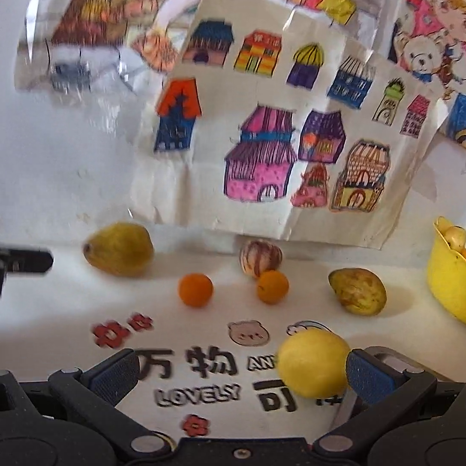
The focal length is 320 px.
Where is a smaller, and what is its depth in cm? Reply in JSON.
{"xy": [358, 296], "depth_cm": 33.3}
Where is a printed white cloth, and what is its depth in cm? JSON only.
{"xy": [67, 322], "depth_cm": 24.8}
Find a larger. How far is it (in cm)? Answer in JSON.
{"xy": [119, 248], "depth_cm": 28.5}
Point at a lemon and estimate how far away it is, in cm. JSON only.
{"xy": [313, 361], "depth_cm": 22.6}
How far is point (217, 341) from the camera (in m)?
0.278
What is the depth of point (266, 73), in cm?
27.4
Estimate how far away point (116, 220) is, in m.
0.336
